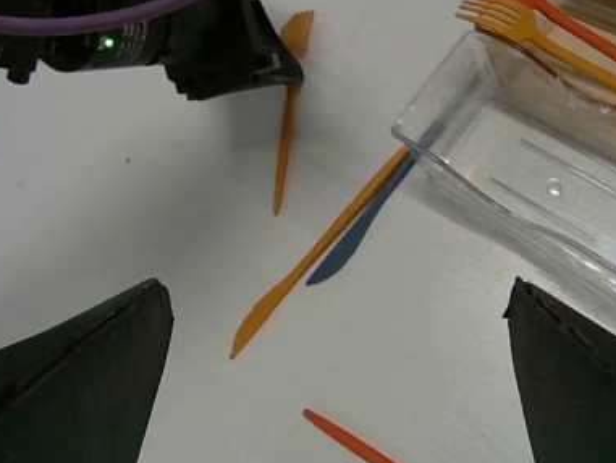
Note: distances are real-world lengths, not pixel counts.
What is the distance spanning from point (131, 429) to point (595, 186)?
0.323 meters

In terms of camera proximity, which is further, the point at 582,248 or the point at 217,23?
the point at 217,23

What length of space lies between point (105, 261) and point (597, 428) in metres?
0.474

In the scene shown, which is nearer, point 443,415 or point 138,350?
point 138,350

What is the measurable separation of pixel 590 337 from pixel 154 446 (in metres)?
0.391

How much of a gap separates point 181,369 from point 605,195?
303 millimetres

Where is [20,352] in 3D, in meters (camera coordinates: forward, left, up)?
(0.103, 0.045, -0.019)

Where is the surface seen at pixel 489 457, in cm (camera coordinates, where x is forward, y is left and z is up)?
(34.2, -10.0, -12.5)

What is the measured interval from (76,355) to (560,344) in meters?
0.081

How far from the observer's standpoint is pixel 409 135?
40.0 centimetres

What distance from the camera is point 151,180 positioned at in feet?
1.734

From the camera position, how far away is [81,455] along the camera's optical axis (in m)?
0.107

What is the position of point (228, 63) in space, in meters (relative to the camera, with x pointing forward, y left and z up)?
(0.409, 0.050, 0.107)

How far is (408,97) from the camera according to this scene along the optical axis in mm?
447

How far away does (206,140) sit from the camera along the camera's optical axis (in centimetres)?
51.8

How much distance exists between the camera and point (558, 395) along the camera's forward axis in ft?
0.357

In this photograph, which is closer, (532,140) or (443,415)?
(443,415)

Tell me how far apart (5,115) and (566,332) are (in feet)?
2.137

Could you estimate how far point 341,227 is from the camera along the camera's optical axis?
0.433m

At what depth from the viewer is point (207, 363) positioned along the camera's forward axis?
0.443 m

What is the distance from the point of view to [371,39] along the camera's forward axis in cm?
48.0

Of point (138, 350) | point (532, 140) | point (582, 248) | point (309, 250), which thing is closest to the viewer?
point (138, 350)

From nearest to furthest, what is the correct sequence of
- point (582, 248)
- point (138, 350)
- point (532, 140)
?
1. point (138, 350)
2. point (582, 248)
3. point (532, 140)
